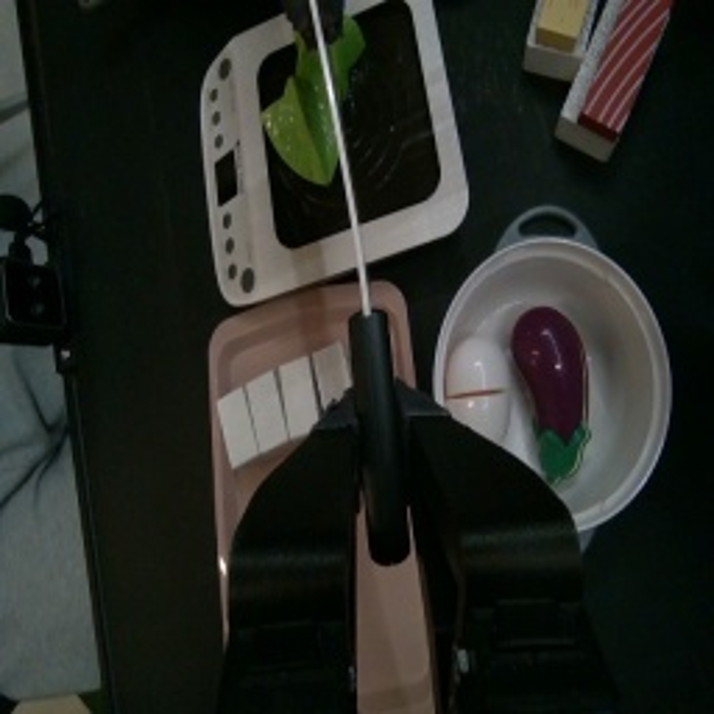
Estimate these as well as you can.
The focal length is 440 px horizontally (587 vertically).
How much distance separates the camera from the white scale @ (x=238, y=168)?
34.1 cm.

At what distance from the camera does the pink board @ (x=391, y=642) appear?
29.6 cm.

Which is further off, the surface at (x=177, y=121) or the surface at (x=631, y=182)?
The surface at (x=177, y=121).

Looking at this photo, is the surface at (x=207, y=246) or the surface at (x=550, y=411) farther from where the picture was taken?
The surface at (x=207, y=246).

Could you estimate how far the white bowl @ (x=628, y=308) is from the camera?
25.2 cm.

